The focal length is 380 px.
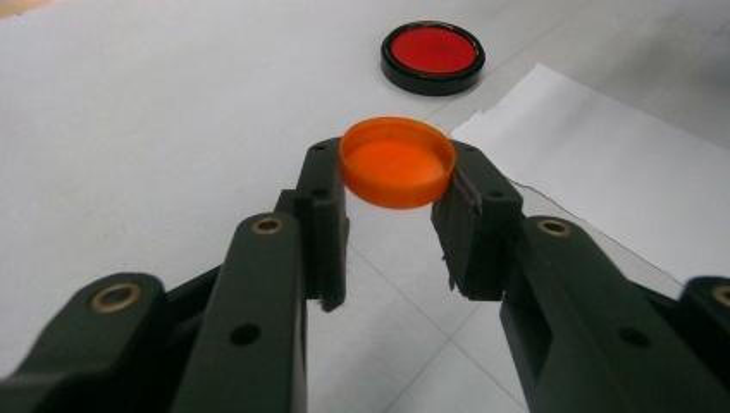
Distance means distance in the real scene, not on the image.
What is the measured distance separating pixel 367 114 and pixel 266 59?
9.0 centimetres

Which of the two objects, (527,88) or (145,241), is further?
(527,88)

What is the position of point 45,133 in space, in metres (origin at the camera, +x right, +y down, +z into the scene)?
(-0.183, -0.042, 0.213)

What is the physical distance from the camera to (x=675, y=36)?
286 millimetres

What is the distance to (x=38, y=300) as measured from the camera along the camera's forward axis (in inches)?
6.13

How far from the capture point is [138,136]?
0.213 m

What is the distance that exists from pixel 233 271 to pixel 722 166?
0.268 m

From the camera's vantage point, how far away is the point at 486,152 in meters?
0.210

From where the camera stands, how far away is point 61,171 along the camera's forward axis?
19.7 cm

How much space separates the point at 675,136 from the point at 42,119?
37.7cm

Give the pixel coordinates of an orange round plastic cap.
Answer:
(396,164)

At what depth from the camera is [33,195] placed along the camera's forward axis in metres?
0.187

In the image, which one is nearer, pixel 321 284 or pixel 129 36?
pixel 321 284

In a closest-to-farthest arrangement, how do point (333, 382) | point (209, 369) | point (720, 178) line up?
1. point (209, 369)
2. point (333, 382)
3. point (720, 178)

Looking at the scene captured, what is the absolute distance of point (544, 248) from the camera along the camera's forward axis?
0.217 ft

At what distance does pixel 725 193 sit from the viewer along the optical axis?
19.7cm

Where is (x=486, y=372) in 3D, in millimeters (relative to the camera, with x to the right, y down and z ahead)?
(47, 64, 143)

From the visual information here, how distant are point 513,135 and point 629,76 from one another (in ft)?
0.368
